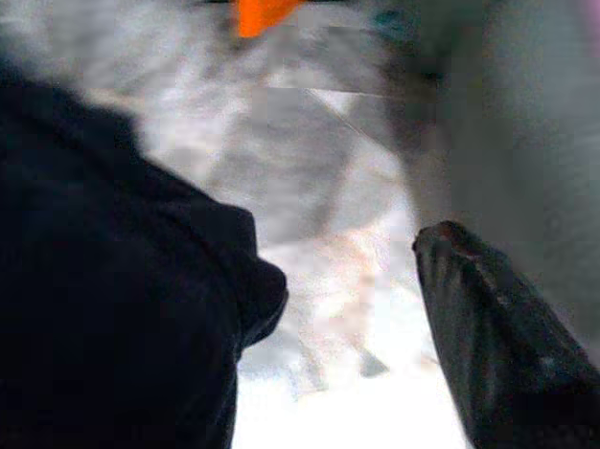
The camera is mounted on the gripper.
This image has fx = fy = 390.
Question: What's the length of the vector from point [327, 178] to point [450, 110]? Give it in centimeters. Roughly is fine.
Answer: About 30 centimeters

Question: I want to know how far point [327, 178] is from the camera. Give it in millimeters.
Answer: About 911 millimeters

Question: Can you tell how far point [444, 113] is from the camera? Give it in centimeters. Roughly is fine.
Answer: About 85 centimeters

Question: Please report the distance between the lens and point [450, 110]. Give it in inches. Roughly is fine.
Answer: About 32 inches

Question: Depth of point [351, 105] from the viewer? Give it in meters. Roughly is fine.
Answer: About 1.02 meters

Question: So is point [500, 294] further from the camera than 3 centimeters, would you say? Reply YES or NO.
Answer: YES

